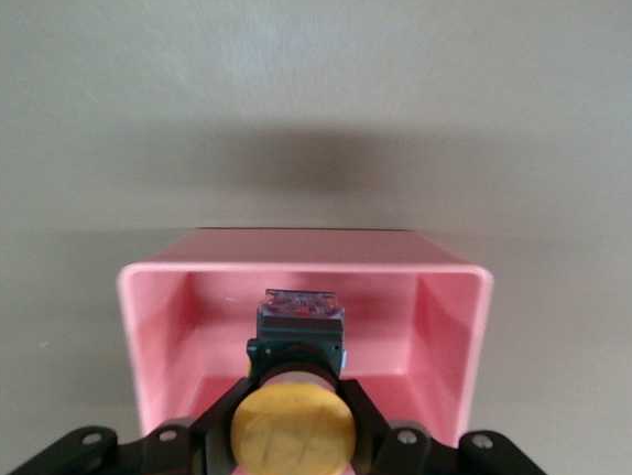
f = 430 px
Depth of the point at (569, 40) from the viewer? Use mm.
Depth: 209 mm.
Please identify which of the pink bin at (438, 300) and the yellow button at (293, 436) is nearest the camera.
The closer one is the yellow button.
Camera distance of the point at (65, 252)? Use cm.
Depth: 23.1 cm.
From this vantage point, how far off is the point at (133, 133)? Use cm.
It's 21.4 cm away.
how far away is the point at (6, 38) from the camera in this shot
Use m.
It's about 0.199 m away.
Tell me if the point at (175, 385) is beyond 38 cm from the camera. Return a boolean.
False
